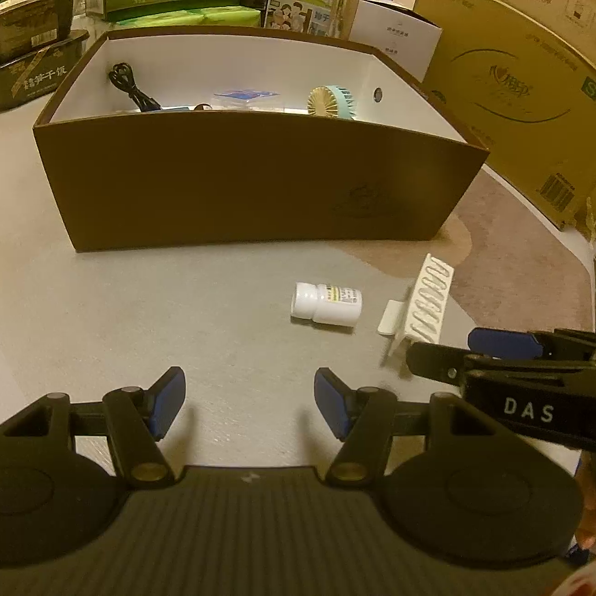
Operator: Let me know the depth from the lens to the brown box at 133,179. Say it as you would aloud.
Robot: two hundred five millimetres
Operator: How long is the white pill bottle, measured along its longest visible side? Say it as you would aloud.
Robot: forty-nine millimetres
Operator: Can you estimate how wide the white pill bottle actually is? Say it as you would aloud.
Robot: twenty-seven millimetres
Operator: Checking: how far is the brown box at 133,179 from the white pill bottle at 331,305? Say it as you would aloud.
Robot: one hundred fifty-seven millimetres
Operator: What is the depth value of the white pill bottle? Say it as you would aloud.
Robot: two hundred thirty millimetres
